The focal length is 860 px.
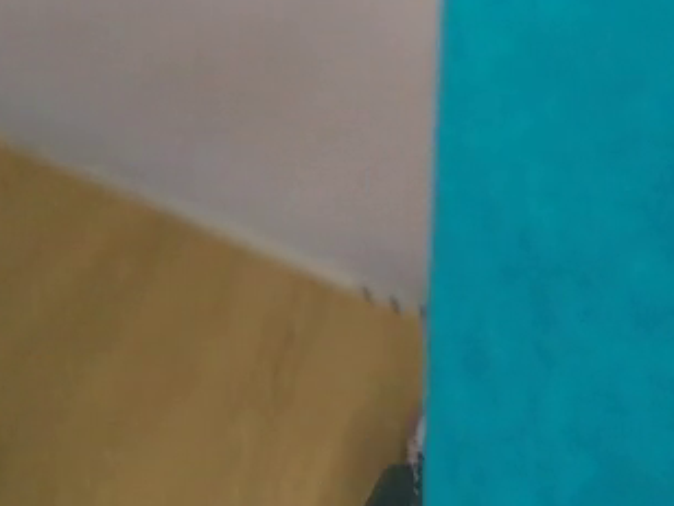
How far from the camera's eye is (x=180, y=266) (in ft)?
2.517

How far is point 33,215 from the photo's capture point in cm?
75.7

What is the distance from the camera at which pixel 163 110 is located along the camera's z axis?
814mm

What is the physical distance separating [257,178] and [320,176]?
6.2 cm

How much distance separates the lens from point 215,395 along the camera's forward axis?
666 millimetres

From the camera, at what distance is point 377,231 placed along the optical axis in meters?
0.828

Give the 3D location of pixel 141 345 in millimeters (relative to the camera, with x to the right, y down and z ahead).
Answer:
(-148, 69, 683)

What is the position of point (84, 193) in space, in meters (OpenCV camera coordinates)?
(-0.225, -0.054, 0.799)

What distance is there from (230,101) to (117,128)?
0.121 meters

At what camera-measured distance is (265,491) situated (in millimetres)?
614

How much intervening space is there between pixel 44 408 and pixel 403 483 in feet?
1.861

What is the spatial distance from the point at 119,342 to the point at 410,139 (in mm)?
300

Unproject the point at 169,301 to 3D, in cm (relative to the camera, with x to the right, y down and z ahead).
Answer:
(-13.5, 3.9, 72.8)

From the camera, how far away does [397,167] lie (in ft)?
2.585

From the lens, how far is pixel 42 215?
76.1cm

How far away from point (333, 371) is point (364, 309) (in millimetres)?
91

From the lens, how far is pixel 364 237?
835 mm

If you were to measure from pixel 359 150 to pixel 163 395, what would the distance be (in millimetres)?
281
